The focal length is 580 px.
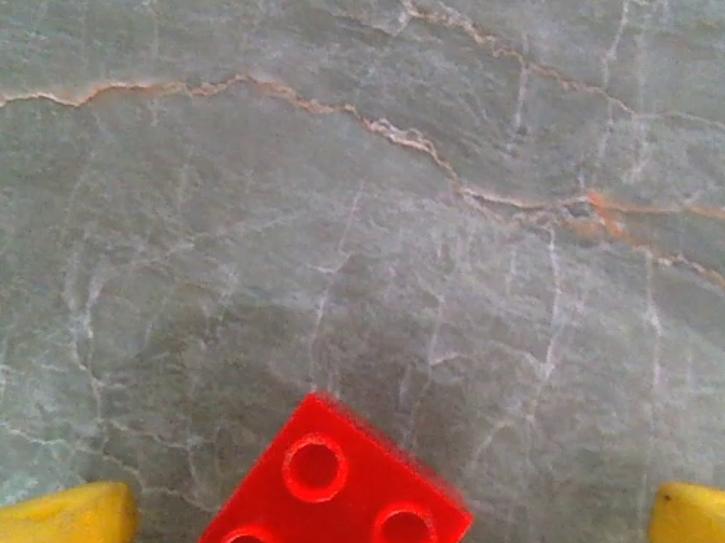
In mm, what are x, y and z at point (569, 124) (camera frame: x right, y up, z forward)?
(41, 29, 114)

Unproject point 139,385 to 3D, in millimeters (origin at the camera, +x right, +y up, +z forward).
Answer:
(-42, -22, 109)

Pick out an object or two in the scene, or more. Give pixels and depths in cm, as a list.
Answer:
- grey marbled table (505,123): 11.4 cm

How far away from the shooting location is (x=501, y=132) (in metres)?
0.114

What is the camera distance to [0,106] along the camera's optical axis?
0.398 ft

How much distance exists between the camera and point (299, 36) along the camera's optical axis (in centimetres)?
12.0

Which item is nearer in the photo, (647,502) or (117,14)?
(647,502)

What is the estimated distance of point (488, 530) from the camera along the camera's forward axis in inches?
3.96

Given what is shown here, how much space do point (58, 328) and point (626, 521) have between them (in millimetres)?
112

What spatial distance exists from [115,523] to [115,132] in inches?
2.92

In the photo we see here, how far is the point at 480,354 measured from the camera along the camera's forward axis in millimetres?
107

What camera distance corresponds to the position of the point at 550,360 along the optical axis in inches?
4.16

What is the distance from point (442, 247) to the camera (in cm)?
11.1

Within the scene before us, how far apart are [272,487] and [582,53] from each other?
0.101 m

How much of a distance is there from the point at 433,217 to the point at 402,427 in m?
0.040

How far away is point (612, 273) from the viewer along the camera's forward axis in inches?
4.24
